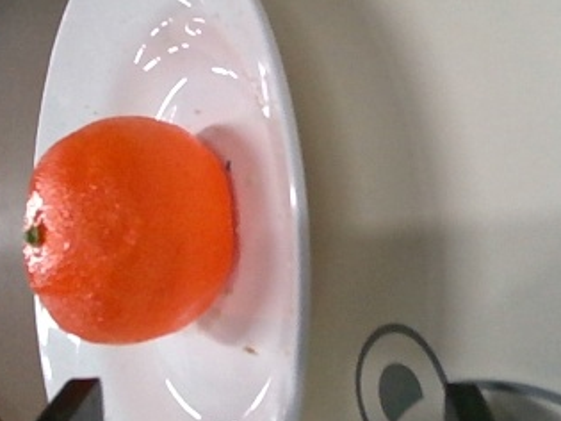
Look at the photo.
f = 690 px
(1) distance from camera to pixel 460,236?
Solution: ~5.9 inches
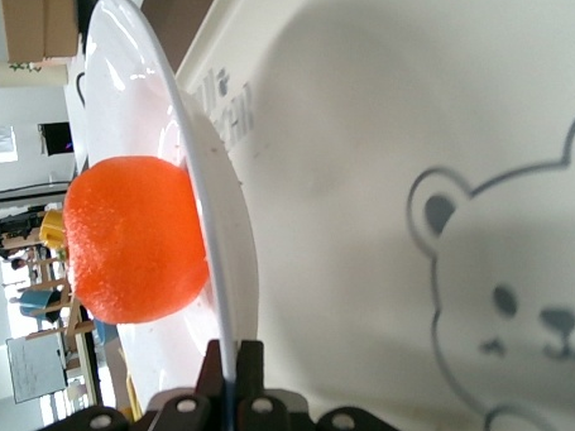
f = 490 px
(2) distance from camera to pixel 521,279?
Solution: ~5.8 inches
